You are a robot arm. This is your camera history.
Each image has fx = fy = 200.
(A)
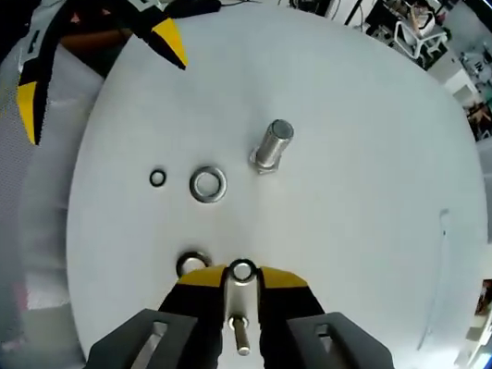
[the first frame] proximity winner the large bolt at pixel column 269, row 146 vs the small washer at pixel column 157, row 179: The large bolt.
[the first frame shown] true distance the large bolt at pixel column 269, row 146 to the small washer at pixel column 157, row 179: 11.2 centimeters.
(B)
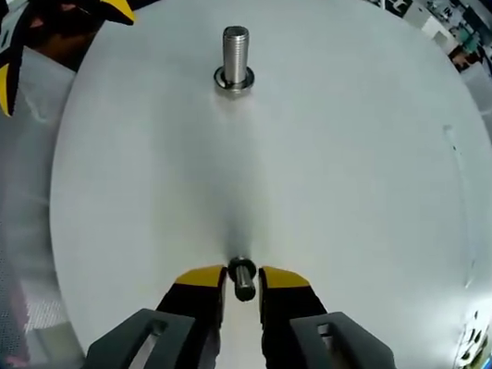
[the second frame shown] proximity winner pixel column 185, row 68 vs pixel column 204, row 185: Pixel column 204, row 185.
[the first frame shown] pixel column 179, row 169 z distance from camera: 18.4 centimeters.
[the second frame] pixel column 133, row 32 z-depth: 19.3 centimeters.
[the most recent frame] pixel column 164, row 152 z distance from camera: 15.0 centimeters.
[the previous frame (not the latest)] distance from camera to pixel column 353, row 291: 17.5 centimeters.
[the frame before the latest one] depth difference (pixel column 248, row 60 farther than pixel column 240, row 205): 4.7 centimeters.
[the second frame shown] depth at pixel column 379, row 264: 13.7 centimeters.
